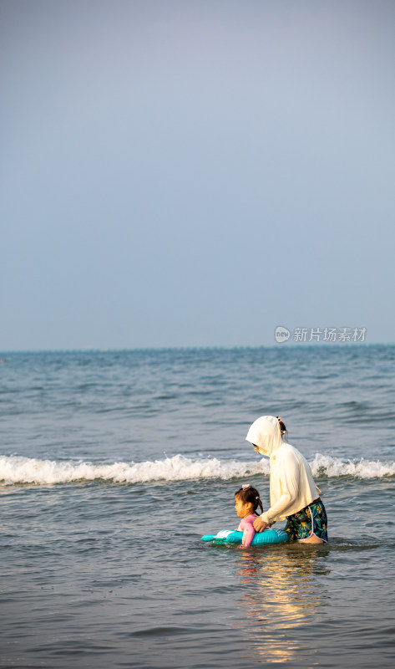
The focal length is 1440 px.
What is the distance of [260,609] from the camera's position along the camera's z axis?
36.2 ft

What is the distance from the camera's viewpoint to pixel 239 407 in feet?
152

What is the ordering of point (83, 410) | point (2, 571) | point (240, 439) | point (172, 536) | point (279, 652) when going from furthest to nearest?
point (83, 410) > point (240, 439) > point (172, 536) > point (2, 571) > point (279, 652)

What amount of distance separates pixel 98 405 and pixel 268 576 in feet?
126

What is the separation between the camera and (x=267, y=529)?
14820 millimetres

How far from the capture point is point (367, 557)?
14.0 metres

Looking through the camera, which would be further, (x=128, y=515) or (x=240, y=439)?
(x=240, y=439)

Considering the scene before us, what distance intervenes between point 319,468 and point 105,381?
2108 inches

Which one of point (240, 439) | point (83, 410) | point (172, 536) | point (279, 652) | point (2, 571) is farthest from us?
point (83, 410)

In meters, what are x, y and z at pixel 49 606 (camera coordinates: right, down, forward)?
(-1.19, 2.20, 11.61)

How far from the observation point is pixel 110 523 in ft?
59.5

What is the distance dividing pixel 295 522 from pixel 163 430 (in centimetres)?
2201

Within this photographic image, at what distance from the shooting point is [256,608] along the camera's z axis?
36.4ft

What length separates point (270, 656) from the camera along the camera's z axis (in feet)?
30.1

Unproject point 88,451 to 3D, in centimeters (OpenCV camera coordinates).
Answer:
(-235, 250, 3087)

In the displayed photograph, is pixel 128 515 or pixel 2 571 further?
pixel 128 515

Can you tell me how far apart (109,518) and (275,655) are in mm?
9749

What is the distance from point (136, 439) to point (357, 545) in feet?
62.2

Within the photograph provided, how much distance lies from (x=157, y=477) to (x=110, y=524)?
6.43m

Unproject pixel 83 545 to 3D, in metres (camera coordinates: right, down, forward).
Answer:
(-1.25, 2.32, 15.80)

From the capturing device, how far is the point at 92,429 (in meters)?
38.4

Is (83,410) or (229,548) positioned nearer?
(229,548)

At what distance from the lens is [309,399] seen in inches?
1918
